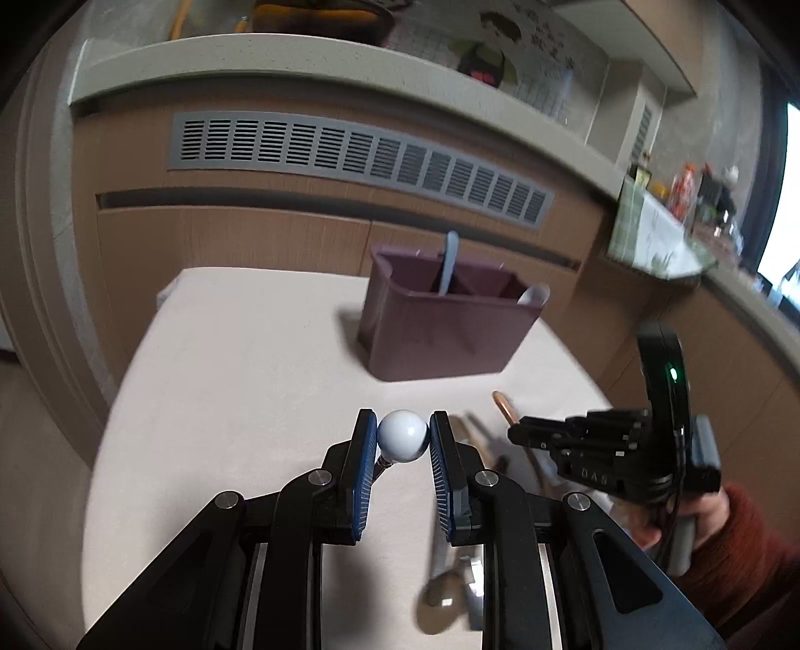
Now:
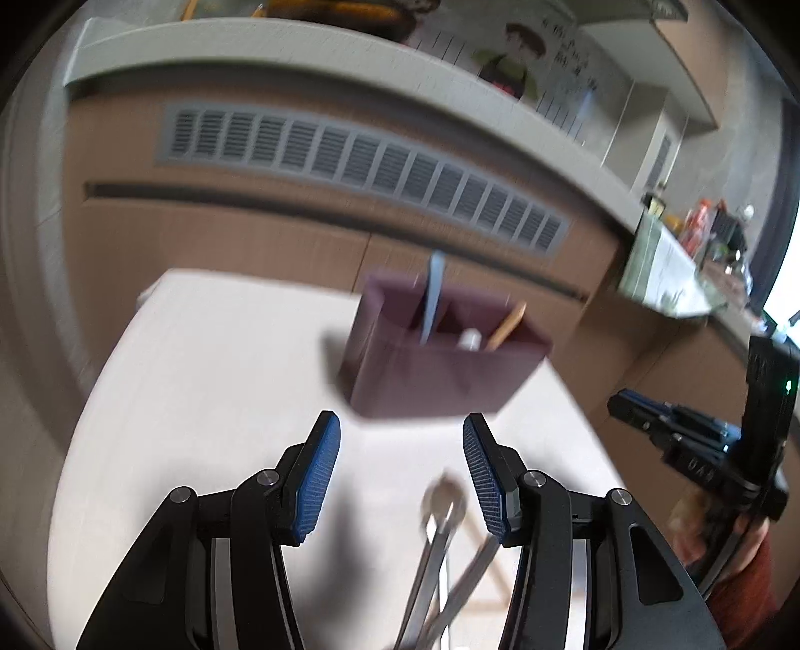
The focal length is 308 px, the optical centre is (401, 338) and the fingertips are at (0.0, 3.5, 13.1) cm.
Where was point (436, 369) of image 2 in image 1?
[443, 333]
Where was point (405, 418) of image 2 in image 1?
[419, 379]
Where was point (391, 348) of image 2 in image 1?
[402, 315]
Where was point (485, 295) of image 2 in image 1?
[481, 263]
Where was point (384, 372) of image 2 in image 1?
[397, 338]
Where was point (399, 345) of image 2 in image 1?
[408, 312]
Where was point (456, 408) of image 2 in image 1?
[464, 368]
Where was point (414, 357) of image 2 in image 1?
[422, 323]
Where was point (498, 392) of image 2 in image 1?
[501, 353]
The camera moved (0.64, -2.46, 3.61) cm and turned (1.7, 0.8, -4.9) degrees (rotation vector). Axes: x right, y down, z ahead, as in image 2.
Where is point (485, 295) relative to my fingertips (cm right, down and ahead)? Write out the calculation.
Same point in image 1: (481, 263)
Lens distortion: too large to triangulate
Depth by eye ~ 31.9 cm
Right of the camera ~ 9.0 cm
Down from the camera ~ -4.6 cm
From the fingertips = (right, down, depth) - fingertips = (9.0, -4.6, 31.9) - (0.0, 3.5, 13.1) = (9.0, -8.1, 18.8) cm
Is that point where the fingertips would close? no
